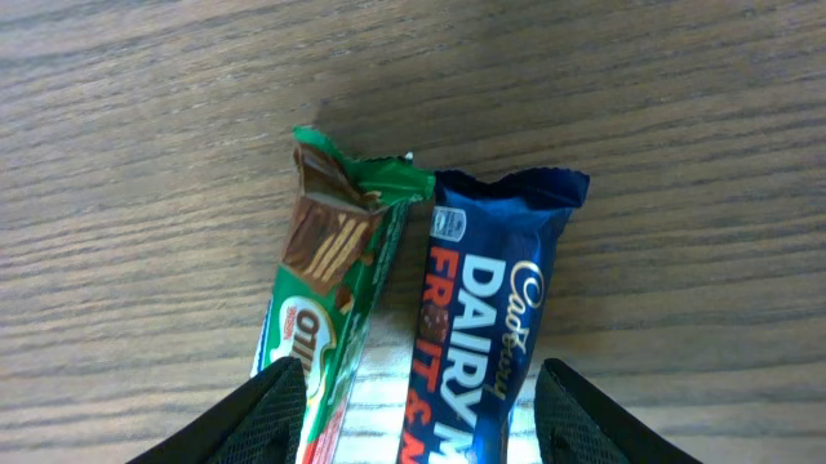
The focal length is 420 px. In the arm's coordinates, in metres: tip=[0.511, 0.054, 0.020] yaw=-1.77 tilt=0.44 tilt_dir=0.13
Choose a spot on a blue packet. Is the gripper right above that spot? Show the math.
Blue packet: at (500, 219)
Spot straight below the gripper: (417, 369)
Gap right in the image ~ 0.019 m
Gap up in the image ~ 0.037 m
Image right, in the arm's axes = (cos(yaw), sin(yaw)) = (cos(-1.77), sin(-1.77)) = (-0.198, -0.980)
Image up, in the arm's axes = (-sin(yaw), cos(yaw)) = (0.980, -0.198)
Move = gap right * image right + gap up * image up = 0.019 * (-0.198, -0.980) + 0.037 * (0.980, -0.198) = (0.032, -0.026) m
Goal = tip + move = (0.511, 0.054) + (0.032, -0.026) = (0.543, 0.028) m
Distance to move = sqrt(0.032**2 + (-0.026)**2) = 0.041 m
Lined up (within 0.02 m)? 0.041 >= 0.02, so no
